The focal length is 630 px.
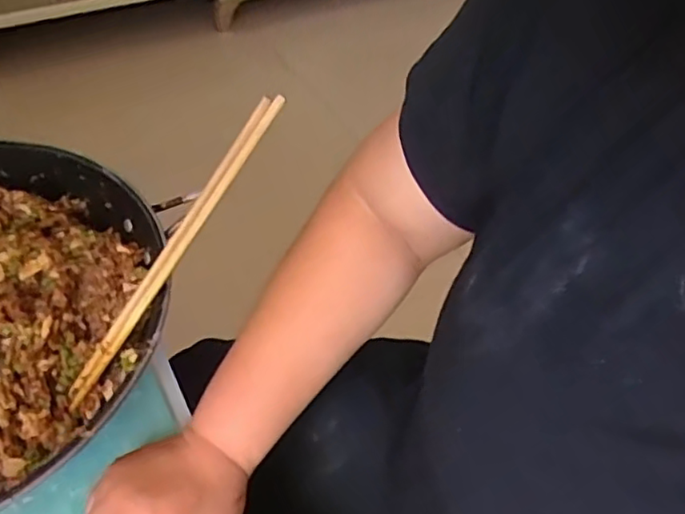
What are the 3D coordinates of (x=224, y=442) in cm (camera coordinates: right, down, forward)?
(-7.3, 11.5, 39.4)

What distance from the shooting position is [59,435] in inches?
16.45

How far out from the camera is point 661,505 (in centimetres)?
18.7

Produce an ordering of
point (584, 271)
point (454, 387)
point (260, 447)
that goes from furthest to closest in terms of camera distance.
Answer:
point (260, 447)
point (454, 387)
point (584, 271)

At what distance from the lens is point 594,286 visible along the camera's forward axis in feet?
0.729

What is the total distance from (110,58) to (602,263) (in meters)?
2.151

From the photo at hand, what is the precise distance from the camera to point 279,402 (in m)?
0.408

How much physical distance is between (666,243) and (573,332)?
0.141 feet

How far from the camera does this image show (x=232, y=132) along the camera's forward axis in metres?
2.618

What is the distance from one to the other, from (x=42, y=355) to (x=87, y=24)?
1.746 metres

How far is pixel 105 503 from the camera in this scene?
1.205 ft

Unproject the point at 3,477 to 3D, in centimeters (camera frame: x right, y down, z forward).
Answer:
(-21.9, 14.3, 41.0)

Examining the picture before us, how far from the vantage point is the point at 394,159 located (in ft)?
1.289

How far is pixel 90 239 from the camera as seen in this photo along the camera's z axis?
0.485 metres

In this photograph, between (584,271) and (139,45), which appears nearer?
(584,271)

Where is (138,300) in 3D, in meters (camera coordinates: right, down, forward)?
(-0.136, 0.029, 0.422)

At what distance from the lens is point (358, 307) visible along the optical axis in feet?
1.382

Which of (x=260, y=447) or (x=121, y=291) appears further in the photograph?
(x=121, y=291)

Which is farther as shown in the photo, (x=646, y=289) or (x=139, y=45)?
(x=139, y=45)

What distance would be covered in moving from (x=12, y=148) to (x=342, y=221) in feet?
0.952

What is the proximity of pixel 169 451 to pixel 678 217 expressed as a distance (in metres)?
0.320

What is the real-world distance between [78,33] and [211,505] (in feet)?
6.113

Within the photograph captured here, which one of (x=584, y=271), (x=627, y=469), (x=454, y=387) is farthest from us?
(x=454, y=387)
